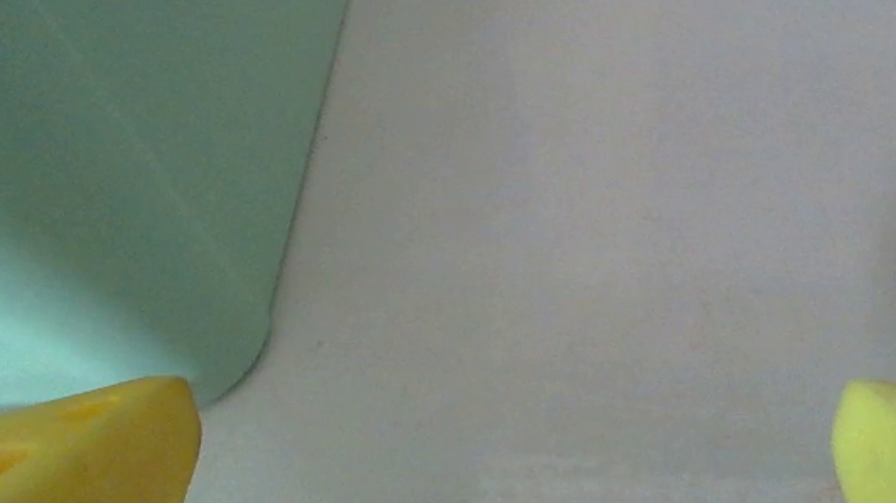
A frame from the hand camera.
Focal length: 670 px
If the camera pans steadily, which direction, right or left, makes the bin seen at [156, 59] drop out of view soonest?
right
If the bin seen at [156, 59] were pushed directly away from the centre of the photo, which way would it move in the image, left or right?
left
